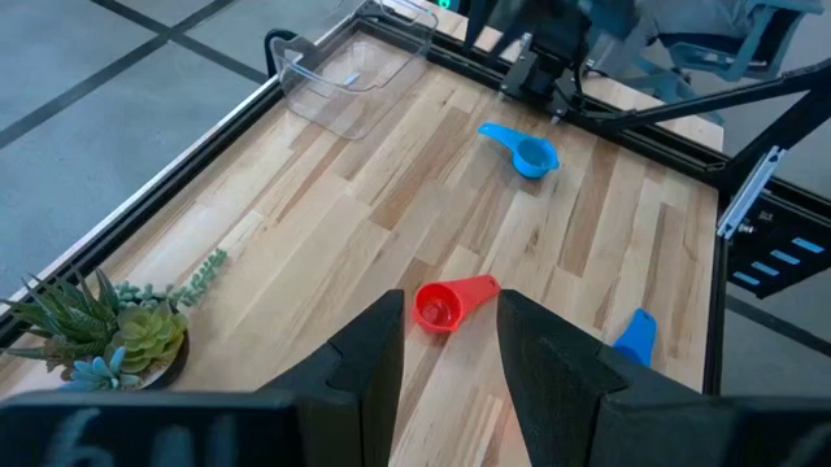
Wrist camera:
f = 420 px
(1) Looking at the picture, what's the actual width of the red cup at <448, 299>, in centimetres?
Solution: about 5.5 cm
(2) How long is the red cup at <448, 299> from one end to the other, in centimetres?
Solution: about 9.3 cm
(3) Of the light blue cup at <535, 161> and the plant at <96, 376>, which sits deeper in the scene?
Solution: the light blue cup
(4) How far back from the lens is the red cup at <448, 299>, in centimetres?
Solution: about 52.2 cm
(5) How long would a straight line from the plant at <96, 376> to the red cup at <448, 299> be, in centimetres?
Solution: about 35.5 cm
